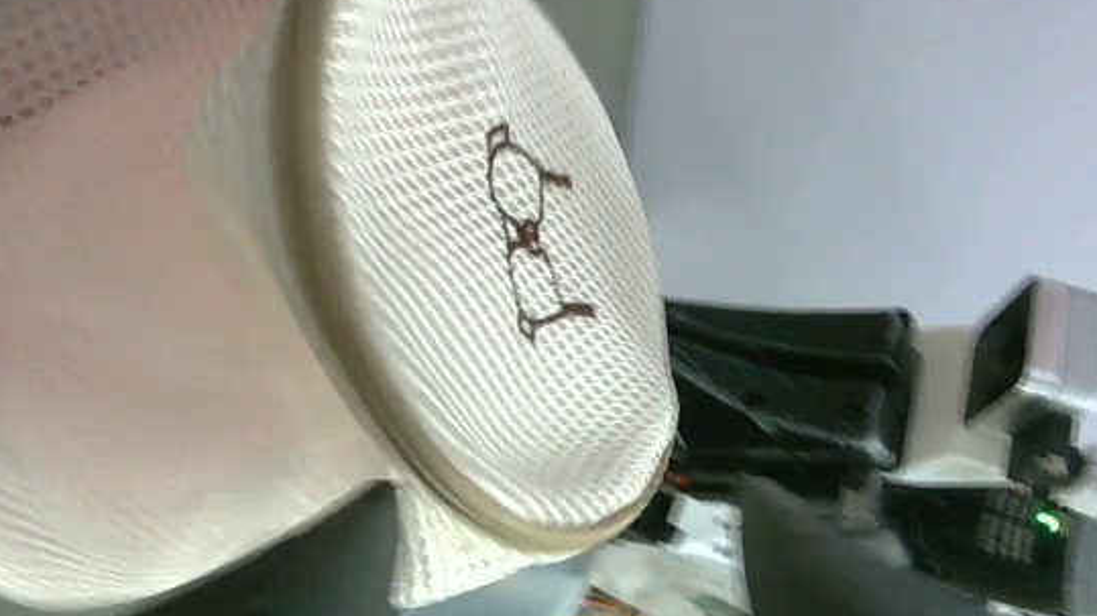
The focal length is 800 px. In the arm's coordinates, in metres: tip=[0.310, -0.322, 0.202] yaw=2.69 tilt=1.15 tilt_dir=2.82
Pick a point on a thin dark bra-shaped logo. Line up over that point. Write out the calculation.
Thin dark bra-shaped logo: at (515, 173)
Spot straight below the gripper: (253, 385)
Error right in the image ≈ 0.072 m
Error up in the image ≈ 0.021 m
Image right, in the arm's axes = (cos(yaw), sin(yaw)) = (cos(2.69), sin(2.69)) = (-0.900, 0.436)
Image up, in the arm's axes = (-sin(yaw), cos(yaw)) = (-0.436, -0.900)
Move = error right × image right + error up × image up = 0.072 × (-0.900, 0.436) + 0.021 × (-0.436, -0.900) = (-0.074, 0.012) m
New position = tip + move = (0.310, -0.322) + (-0.074, 0.012) = (0.236, -0.310) m
Distance to move = √((-0.074)² + 0.012²) = 0.075 m
Lined up before the move (within 0.02 m)? 0.075 ≥ 0.02, so no
